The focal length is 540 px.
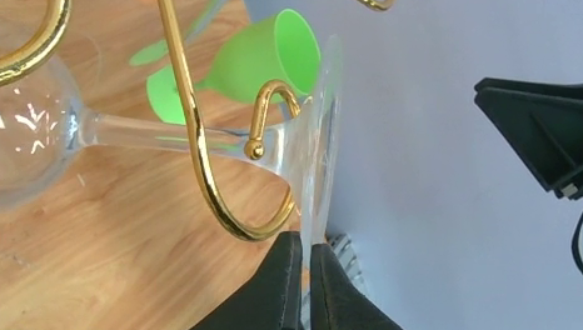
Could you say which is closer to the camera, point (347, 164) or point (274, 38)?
point (274, 38)

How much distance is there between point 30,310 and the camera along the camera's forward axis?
1.374ft

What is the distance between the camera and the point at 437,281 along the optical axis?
84.5 centimetres

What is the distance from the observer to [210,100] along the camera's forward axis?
25.66 inches

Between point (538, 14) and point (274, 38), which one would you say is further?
point (538, 14)

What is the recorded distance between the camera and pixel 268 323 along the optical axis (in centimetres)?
8.6

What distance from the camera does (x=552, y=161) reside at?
0.36 metres

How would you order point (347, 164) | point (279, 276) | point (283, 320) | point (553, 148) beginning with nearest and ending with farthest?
point (283, 320) < point (279, 276) < point (553, 148) < point (347, 164)

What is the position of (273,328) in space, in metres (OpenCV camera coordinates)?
(-0.003, 0.025, 0.083)

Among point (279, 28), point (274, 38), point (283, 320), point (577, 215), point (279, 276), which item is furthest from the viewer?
point (577, 215)

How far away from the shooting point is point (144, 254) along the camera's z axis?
1.718 ft

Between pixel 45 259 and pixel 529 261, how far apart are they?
634 millimetres

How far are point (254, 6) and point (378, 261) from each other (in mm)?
450

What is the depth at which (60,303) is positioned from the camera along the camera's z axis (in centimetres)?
44.2

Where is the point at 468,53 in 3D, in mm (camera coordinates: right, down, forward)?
(232, -146, 704)

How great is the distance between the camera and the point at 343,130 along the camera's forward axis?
82.9 centimetres

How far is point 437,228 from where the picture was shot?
0.81m

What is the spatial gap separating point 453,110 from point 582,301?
330 mm

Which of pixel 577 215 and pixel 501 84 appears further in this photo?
pixel 577 215

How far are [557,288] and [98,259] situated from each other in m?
0.63

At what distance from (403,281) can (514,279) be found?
0.573 feet

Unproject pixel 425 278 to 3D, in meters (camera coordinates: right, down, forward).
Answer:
(0.215, 0.181, 0.852)
